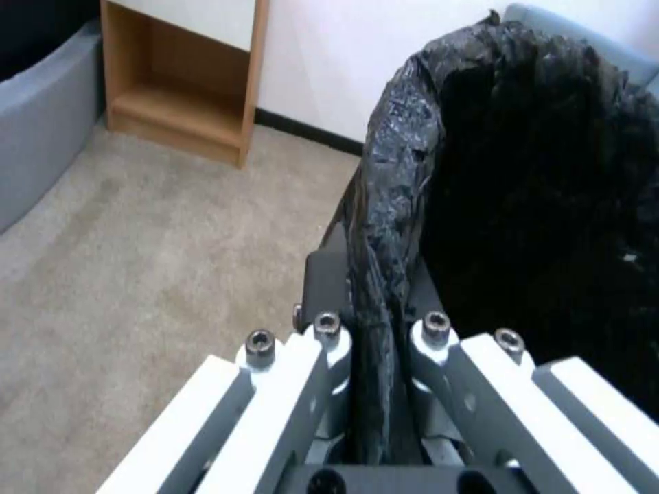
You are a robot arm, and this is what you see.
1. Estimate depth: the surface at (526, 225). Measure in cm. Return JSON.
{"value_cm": 20.6}
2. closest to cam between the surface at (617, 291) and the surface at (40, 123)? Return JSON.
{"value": "surface at (617, 291)"}
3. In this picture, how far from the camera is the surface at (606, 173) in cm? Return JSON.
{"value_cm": 18.2}
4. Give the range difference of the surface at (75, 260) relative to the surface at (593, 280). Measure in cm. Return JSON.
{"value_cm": 45.4}
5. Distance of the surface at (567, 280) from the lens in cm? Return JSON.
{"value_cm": 21.7}
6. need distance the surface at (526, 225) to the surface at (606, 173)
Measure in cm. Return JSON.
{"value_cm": 4.3}
